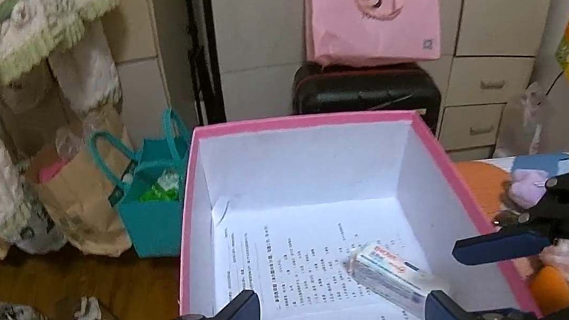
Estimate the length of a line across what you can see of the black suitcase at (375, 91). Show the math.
True span ~ 36.6 cm
Edge pixels: (294, 80), (440, 100)
Span in pixels = sqrt((440 - 294)**2 + (100 - 80)**2) = 147 px
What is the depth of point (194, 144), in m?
0.309
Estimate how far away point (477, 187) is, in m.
0.455
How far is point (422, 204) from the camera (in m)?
0.365
